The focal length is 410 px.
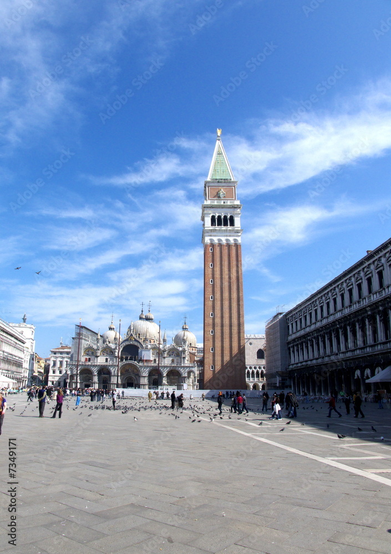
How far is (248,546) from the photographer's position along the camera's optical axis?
447 cm

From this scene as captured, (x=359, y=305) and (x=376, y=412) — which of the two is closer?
(x=376, y=412)

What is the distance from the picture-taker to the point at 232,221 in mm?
67062

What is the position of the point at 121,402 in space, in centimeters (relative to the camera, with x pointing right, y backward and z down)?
(-758, -4166, 1291)

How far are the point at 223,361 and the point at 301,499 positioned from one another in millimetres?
55389

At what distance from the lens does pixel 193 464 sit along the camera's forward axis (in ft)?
29.2

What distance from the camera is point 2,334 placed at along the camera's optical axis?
76.1 metres

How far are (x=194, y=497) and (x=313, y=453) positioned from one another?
5.33 meters

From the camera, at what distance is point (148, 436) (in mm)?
13781

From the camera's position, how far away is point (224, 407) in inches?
1260

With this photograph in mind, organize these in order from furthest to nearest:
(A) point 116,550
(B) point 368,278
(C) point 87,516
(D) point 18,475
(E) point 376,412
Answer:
(B) point 368,278 → (E) point 376,412 → (D) point 18,475 → (C) point 87,516 → (A) point 116,550

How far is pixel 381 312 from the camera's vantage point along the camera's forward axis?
29734 mm

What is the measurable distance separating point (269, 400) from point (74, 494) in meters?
41.2

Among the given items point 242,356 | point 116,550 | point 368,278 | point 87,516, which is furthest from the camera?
point 242,356

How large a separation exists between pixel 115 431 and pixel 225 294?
1923 inches

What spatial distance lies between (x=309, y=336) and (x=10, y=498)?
4341 centimetres

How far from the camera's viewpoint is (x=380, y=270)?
30.5 meters

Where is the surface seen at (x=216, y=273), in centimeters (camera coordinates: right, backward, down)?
(334, -6425, -57)

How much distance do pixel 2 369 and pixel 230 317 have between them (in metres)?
43.5

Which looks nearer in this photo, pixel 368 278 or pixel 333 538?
pixel 333 538

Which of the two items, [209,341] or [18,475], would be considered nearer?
[18,475]

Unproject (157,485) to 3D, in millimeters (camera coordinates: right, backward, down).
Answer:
(-646, -6949, 3579)

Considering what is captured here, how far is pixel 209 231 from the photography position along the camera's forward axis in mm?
65750
